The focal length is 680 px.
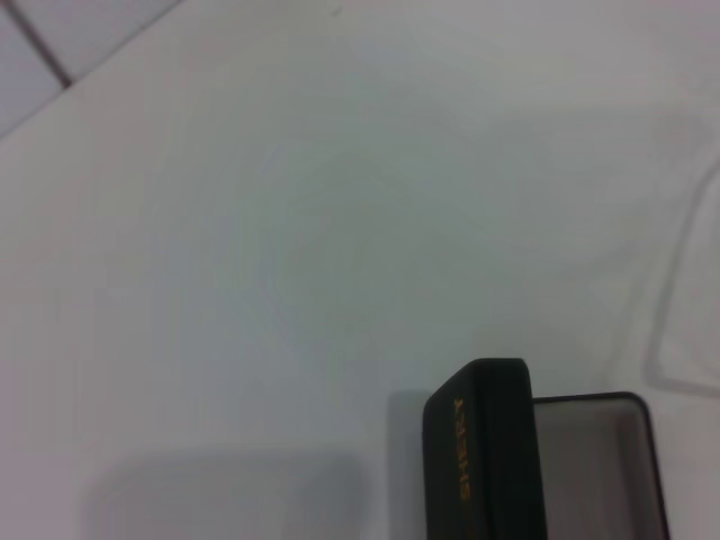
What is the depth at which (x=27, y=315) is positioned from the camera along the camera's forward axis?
41.5 cm

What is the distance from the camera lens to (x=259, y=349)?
39.9 centimetres

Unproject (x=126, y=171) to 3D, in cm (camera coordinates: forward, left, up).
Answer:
(44.1, 14.4, 6.5)

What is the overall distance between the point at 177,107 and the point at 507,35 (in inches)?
8.69

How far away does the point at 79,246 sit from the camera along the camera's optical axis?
1.401 feet

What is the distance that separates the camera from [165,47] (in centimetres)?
46.6

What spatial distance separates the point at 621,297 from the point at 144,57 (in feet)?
1.120

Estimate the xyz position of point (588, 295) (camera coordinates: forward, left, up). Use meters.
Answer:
(0.396, -0.136, -0.013)

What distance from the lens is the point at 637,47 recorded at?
0.440m

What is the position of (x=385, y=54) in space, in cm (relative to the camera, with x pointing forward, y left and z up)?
(45.2, -2.1, 14.4)

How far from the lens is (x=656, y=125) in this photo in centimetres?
42.3

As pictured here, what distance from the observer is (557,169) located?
0.419 m

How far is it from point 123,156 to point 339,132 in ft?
0.459

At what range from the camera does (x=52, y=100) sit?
0.456 meters

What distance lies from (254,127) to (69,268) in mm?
144

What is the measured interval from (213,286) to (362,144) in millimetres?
129

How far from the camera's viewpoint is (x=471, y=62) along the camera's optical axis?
445 millimetres

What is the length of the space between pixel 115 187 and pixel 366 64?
0.180m
